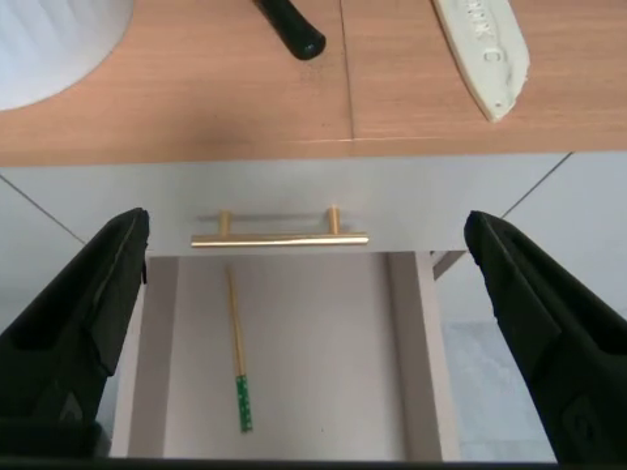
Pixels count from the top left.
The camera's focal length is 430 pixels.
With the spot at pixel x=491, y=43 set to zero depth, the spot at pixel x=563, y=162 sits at 1.6 inches.
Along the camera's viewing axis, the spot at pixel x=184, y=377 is 22.6 inches out.
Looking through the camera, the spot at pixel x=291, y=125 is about 10.2 inches away.
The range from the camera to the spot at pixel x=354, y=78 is 10.8 inches.
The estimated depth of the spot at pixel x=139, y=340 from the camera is 19.2 inches.
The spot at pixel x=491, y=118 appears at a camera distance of 10.4 inches.
